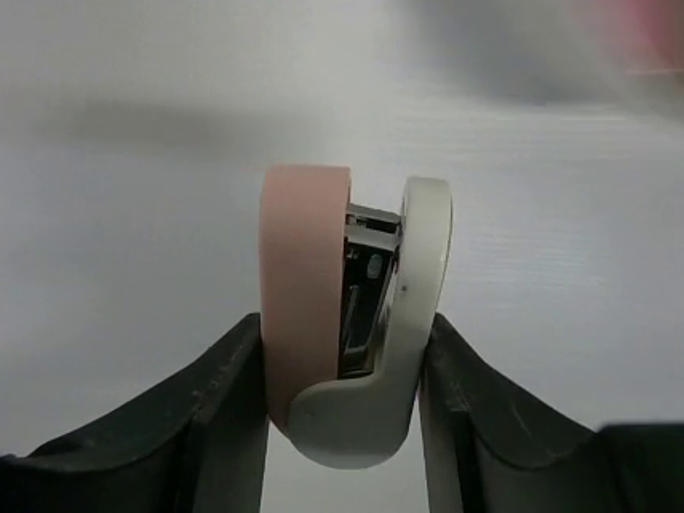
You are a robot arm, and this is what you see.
[INFO] the point at (x=509, y=358) depth value (inches): 9.7
[INFO] camera-to-point at (x=408, y=403) distance (inches): 5.0
[INFO] the point at (x=401, y=130) camera distance (inches): 8.1
[INFO] front-most of the point at (x=131, y=149), the point at (x=477, y=293): point at (x=131, y=149)
[INFO] the point at (x=55, y=296) depth from viewpoint (inches): 8.7
[INFO] the point at (x=181, y=198) observed depth (inches): 8.2
